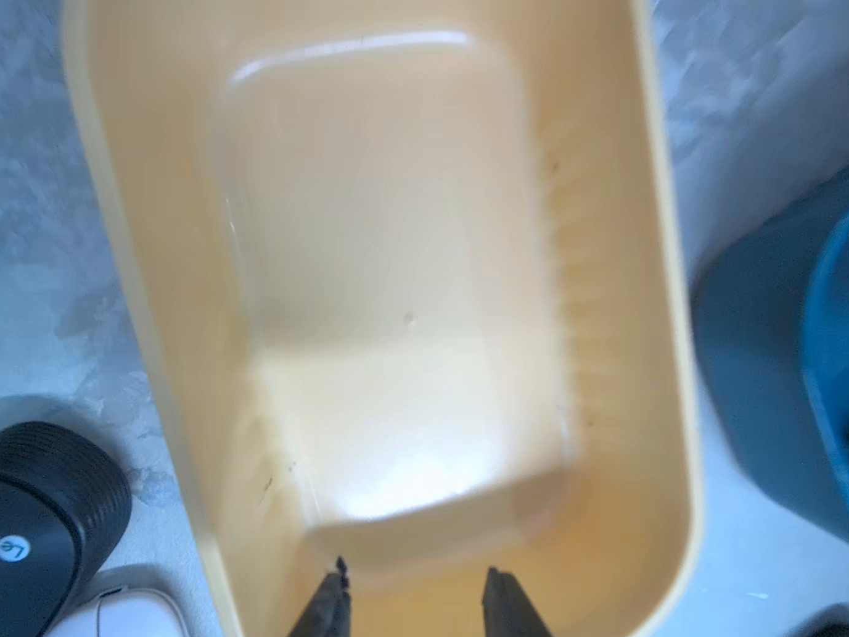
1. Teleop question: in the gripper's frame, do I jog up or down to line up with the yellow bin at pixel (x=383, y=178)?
In the gripper frame, pointing straight at the yellow bin at pixel (x=383, y=178) requires the gripper to move up.
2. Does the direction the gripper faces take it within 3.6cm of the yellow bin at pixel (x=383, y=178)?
nope
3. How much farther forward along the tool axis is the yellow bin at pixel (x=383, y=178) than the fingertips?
Moving straight along its axis, the tool tip reaches the level of the yellow bin at pixel (x=383, y=178) after 12.6cm.
